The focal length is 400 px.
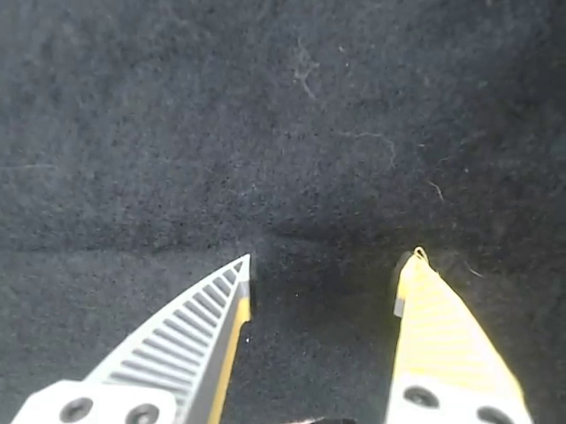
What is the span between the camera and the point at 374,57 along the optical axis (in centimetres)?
11.0

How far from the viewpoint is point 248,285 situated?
11.3 cm

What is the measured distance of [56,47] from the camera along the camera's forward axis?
0.115m

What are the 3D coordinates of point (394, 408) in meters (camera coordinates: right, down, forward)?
(0.022, 0.036, 0.072)

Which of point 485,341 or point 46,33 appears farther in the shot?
point 46,33

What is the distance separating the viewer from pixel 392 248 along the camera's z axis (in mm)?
127

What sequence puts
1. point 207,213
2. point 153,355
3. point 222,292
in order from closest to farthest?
point 153,355 → point 222,292 → point 207,213

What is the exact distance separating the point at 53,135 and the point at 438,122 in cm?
11.4

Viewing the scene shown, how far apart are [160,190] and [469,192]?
0.308 feet

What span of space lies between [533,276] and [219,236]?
0.327 feet

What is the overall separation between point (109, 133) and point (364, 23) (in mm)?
80

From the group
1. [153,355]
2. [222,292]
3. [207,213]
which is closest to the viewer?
[153,355]

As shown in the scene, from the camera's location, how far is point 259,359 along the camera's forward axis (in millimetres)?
143

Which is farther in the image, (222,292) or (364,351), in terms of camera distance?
(364,351)

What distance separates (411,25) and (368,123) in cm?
2.7

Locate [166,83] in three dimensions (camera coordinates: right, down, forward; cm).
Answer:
(-3.1, -3.6, 11.6)

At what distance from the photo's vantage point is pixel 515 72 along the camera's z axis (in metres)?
0.108

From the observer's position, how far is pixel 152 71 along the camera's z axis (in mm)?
115

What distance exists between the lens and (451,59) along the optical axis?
108 millimetres

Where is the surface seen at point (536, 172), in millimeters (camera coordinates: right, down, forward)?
(76, -10, 116)

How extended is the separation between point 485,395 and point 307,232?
0.065 m

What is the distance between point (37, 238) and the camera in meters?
0.136

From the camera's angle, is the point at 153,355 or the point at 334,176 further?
the point at 334,176
